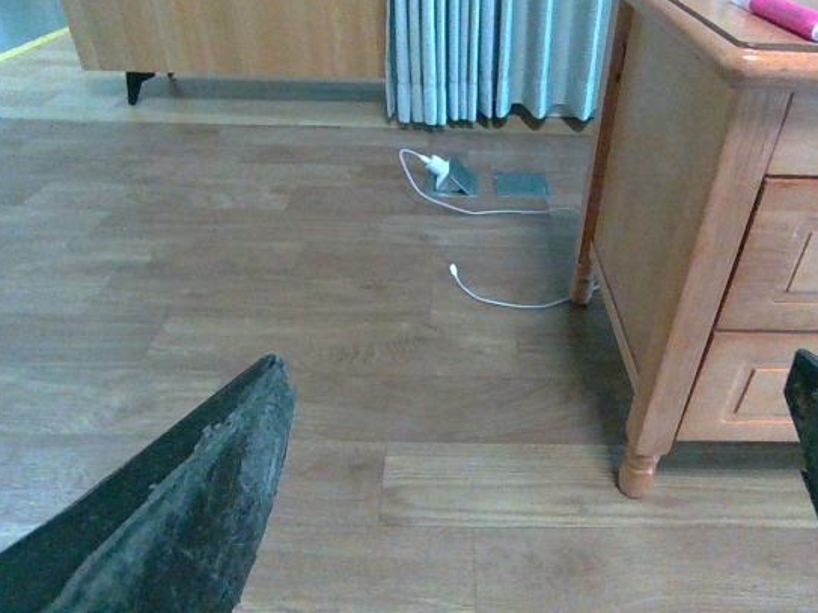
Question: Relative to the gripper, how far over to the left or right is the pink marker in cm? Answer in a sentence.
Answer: Measured left/right from the fingertips, the pink marker sits 21.7 cm to the right.

